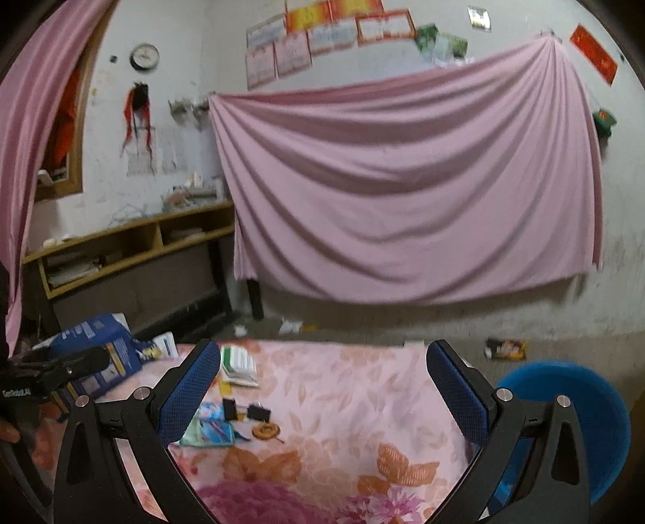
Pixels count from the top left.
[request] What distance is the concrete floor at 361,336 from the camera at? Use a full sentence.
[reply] The camera depth at the concrete floor at 361,336 is 46.7 in.
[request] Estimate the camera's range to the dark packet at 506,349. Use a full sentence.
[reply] Along the camera's viewing axis, the dark packet at 506,349 is 33.6 in out.
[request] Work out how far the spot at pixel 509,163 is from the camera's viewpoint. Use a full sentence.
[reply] The camera depth at the spot at pixel 509,163 is 26.8 in.
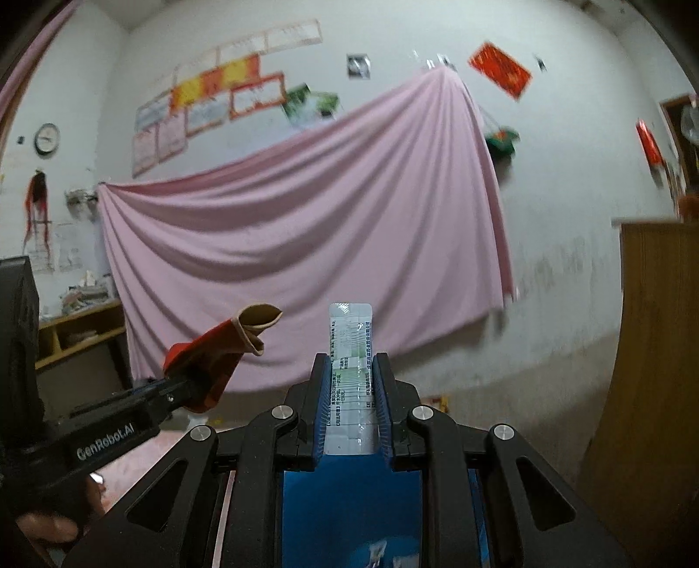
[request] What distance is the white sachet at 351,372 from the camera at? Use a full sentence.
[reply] The camera depth at the white sachet at 351,372 is 4.9 in.
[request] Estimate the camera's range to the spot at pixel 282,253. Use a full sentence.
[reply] Along the camera's viewing axis, the spot at pixel 282,253 is 39.0 in out.
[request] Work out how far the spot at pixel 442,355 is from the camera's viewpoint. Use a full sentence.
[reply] The camera depth at the spot at pixel 442,355 is 42.4 in.
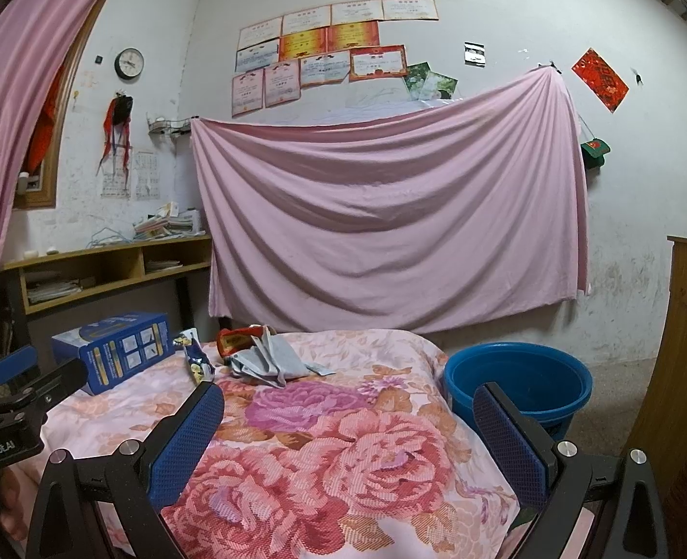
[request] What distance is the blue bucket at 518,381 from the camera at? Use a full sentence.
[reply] The camera depth at the blue bucket at 518,381 is 19.9 in.
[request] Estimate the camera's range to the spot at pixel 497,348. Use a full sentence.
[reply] Along the camera's viewing axis, the spot at pixel 497,348 is 20.8 in out.
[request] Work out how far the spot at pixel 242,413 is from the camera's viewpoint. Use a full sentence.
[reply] The camera depth at the spot at pixel 242,413 is 10.6 in.
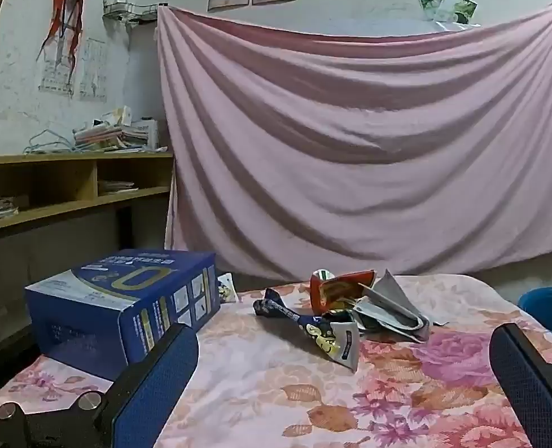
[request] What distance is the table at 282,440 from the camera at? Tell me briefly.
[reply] The camera depth at the table at 282,440 is 7.6 in.
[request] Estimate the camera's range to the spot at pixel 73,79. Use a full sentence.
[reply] Along the camera's viewing axis, the spot at pixel 73,79 is 43.9 in out.
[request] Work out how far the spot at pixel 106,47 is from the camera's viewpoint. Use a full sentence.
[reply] The camera depth at the spot at pixel 106,47 is 49.6 in.
